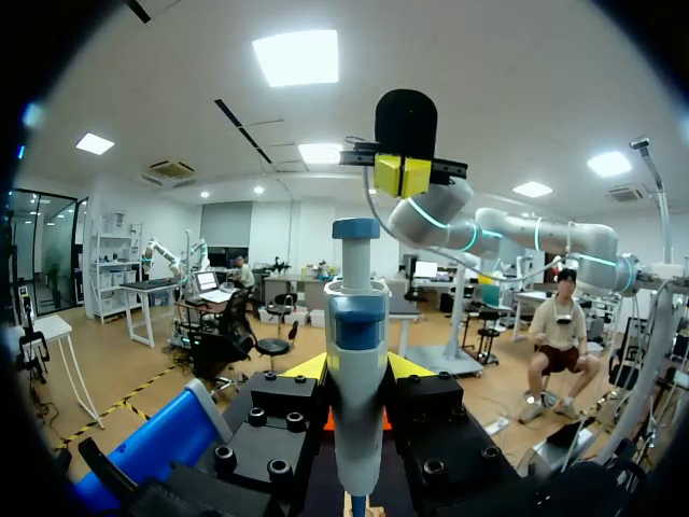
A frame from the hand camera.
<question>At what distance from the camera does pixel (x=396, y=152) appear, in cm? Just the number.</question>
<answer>20.6</answer>
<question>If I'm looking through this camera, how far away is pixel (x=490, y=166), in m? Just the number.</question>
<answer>2.723</answer>
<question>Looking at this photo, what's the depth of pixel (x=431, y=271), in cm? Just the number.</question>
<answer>530.6</answer>
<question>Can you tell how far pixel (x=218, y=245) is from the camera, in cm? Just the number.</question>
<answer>523.0</answer>
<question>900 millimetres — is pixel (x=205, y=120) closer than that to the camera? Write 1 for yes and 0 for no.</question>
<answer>0</answer>
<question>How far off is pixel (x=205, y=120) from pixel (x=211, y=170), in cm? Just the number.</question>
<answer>175.3</answer>
